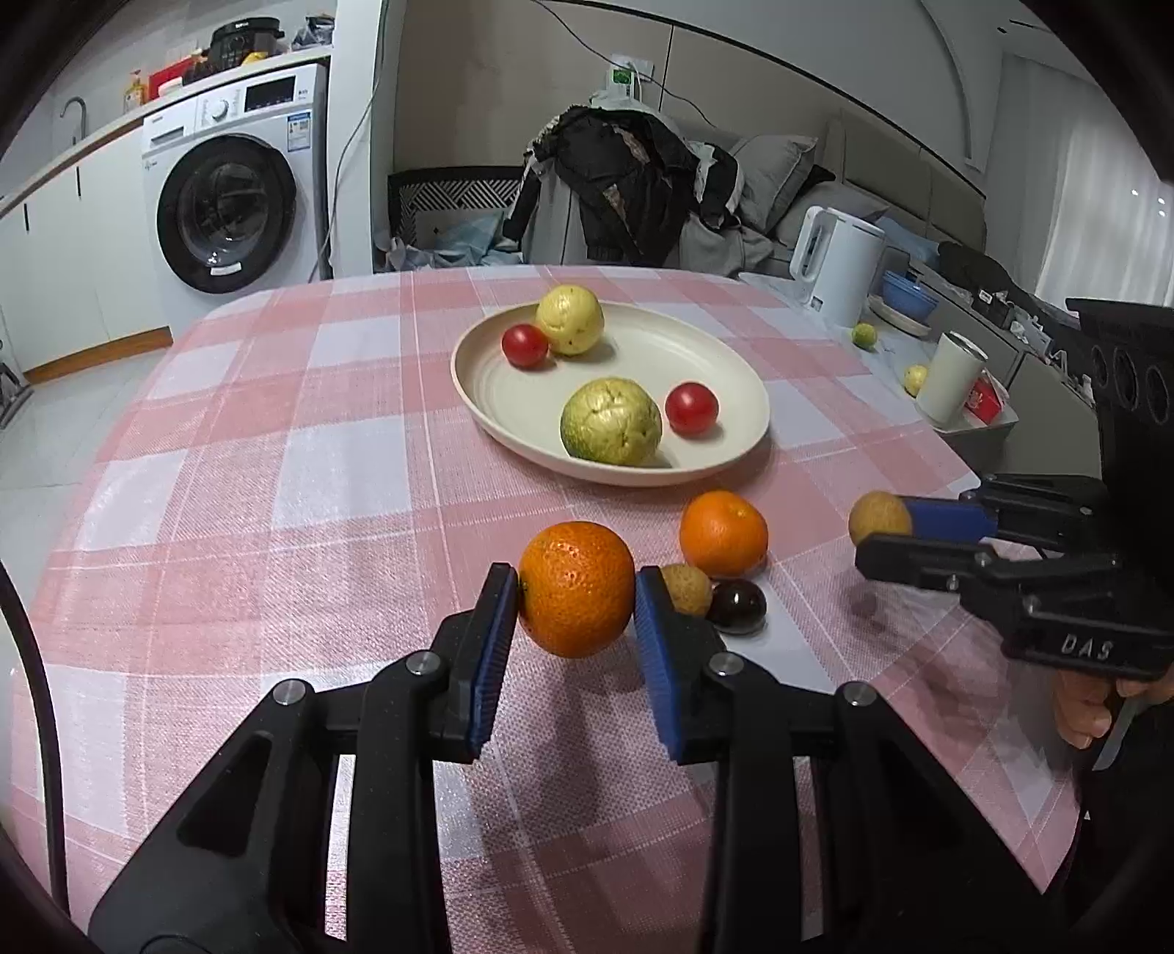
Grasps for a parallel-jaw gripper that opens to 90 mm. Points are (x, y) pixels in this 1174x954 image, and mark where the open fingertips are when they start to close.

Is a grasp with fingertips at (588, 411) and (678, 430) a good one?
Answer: No

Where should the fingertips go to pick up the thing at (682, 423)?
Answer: [[642, 417], [728, 436]]

